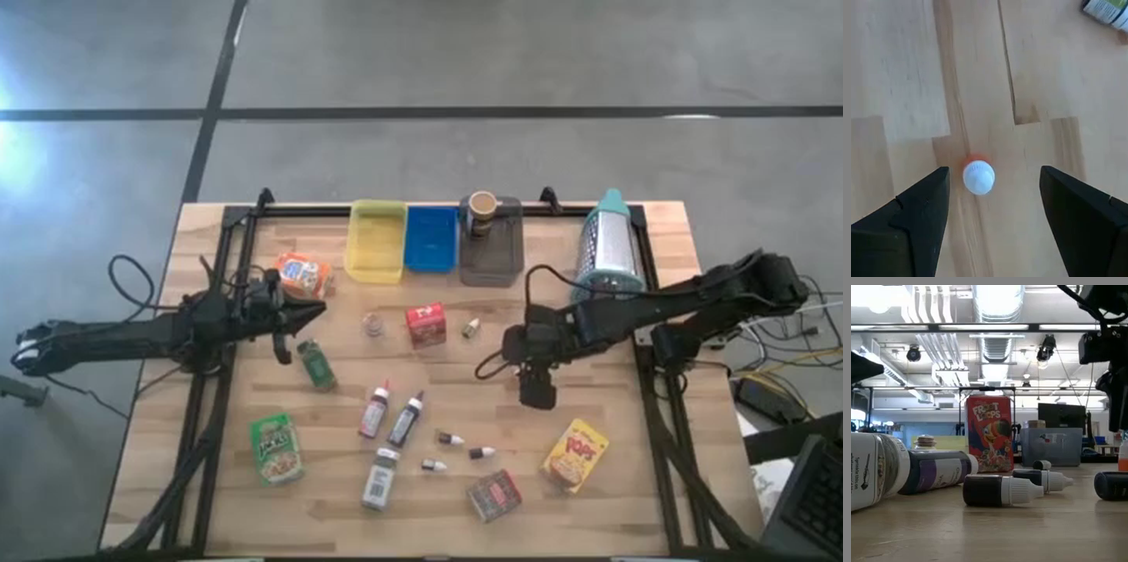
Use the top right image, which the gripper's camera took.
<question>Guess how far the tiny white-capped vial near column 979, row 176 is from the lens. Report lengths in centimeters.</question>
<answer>13</answer>
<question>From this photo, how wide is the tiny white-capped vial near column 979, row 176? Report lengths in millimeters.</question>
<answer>17</answer>
